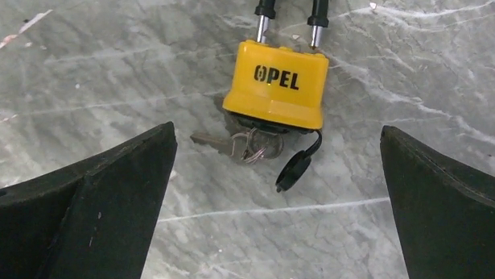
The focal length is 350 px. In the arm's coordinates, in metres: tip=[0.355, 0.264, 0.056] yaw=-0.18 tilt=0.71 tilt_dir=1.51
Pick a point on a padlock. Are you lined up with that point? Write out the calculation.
Padlock: at (272, 100)
Going straight down, the gripper lands at: (281, 122)
Offset right in the image ≈ -0.004 m
Offset up in the image ≈ 0.010 m
Image right, in the arm's axes = (cos(yaw), sin(yaw)) = (cos(-0.18), sin(-0.18)) = (0.984, -0.179)
Image up, in the arm's axes = (-sin(yaw), cos(yaw)) = (0.179, 0.984)
Move = offset right * image right + offset up * image up = -0.004 * (0.984, -0.179) + 0.010 * (0.179, 0.984) = (-0.002, 0.011) m
Target = tip + move = (0.355, 0.264) + (-0.002, 0.011) = (0.353, 0.275) m
Distance to move = sqrt((-0.002)^2 + 0.011^2) = 0.011 m
Lined up (within 0.02 m)? 0.011 < 0.02, so yes
